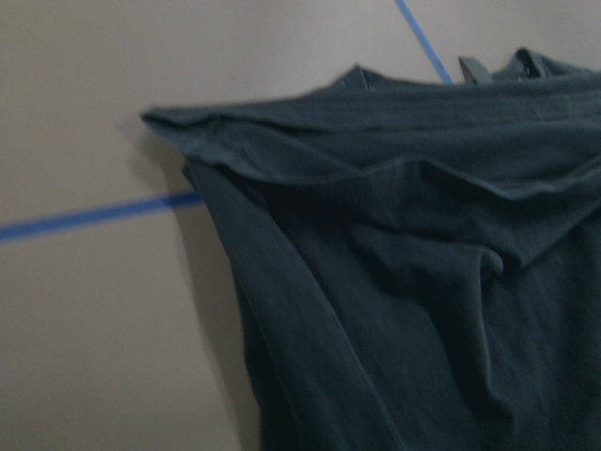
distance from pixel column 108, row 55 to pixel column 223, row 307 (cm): 19.3
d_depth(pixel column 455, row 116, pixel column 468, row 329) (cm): 7.9
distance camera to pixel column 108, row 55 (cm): 30.0
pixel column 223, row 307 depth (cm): 24.9
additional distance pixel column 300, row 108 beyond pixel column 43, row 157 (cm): 5.2
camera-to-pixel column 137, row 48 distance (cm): 30.9
